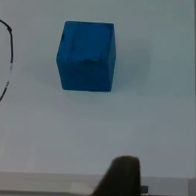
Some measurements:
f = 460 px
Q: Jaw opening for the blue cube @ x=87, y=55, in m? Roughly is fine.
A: 0.06
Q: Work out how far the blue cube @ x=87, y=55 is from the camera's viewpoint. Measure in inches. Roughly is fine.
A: 17
